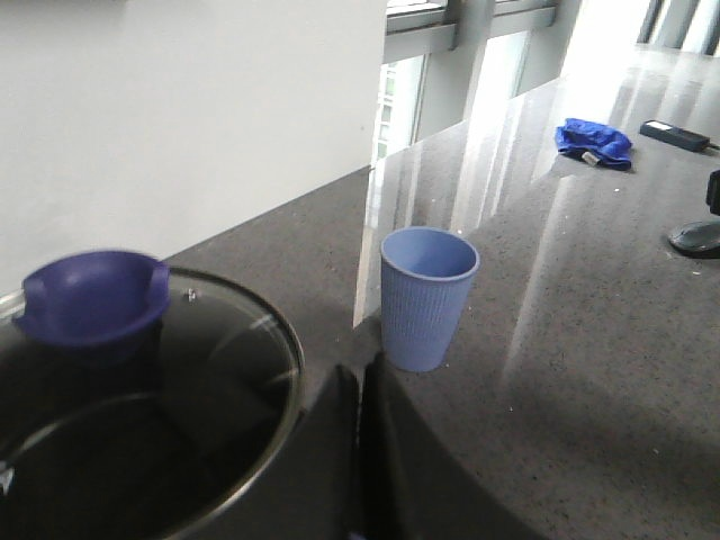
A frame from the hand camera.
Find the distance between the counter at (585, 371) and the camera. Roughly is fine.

Maybe 503 mm.

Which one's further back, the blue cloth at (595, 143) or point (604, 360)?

The blue cloth at (595, 143).

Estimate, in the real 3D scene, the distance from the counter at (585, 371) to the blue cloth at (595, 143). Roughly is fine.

Looks like 614 mm.

